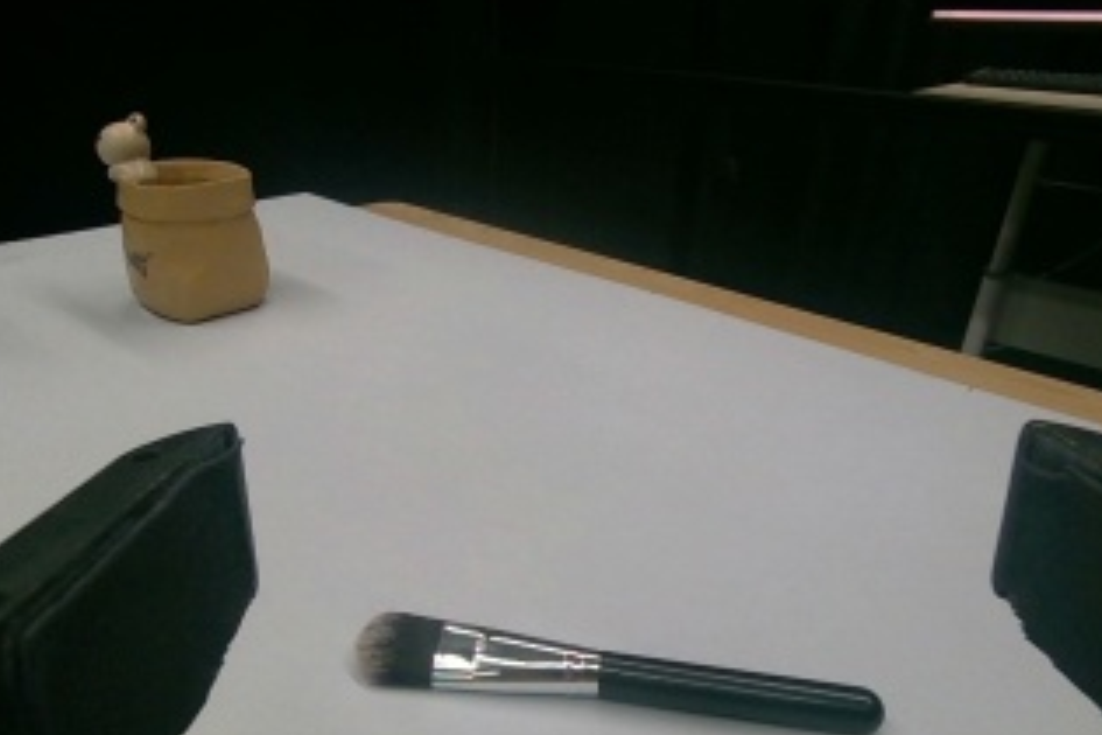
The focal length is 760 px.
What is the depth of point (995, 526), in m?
0.288
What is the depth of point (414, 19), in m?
1.404
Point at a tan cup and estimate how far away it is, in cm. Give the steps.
Pixel: (190, 225)
Edges: (123, 251), (257, 226)
Span in the image = √((257 − 123)² + (251 − 226)²) = 136 px
Actual span ≈ 7.3 cm
Depth = focal length × actual span / span in the image = 760 × 7.3 / 136 = 40.8 cm
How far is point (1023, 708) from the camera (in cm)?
21.0
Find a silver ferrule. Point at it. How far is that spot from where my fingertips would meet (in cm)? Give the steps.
Where the fingertips would meet: pixel (611, 439), depth ≈ 11.2 cm
Silver ferrule: pixel (495, 663), depth ≈ 21.1 cm
Forward = object depth − fingertip depth = 21.1 − 11.2 = 9.9 cm
Right of the fingertips ≈ -2.5 cm
Down from the fingertips ≈ 6.8 cm
Distance = √(forward² + right² + down²) = √(9.9² + (-2.5)² + 6.8²) = 12.3 cm
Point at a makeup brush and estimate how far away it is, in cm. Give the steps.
Pixel: (425, 652)
Edges: (357, 645), (879, 701)
Span in the image = √((879 − 357)² + (701 − 645)²) = 525 px
Actual span ≈ 14.1 cm
Depth = focal length × actual span / span in the image = 760 × 14.1 / 525 = 20.4 cm
